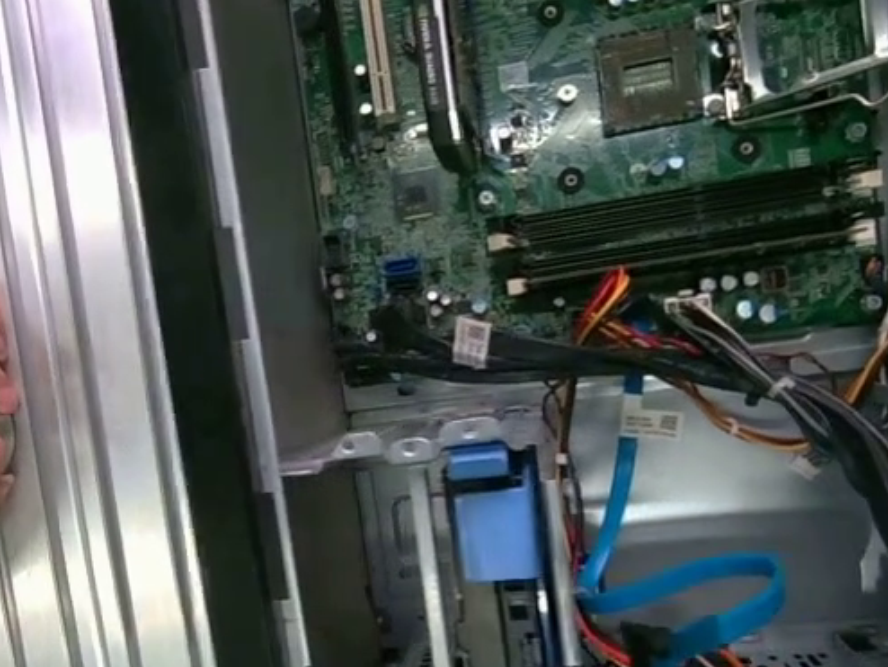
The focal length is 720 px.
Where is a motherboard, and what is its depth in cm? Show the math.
Pixel: (522, 139)
Edge pixels: (314, 162), (876, 153)
Apparent size = √((876 − 314)² + (162 − 153)²) = 562 px
Physical size ≈ 24.8 cm
Depth = focal length × physical size / apparent size = 720 × 24.8 / 562 = 31.8 cm
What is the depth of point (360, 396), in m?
0.36
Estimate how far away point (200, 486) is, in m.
0.20
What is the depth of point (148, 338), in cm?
39.8
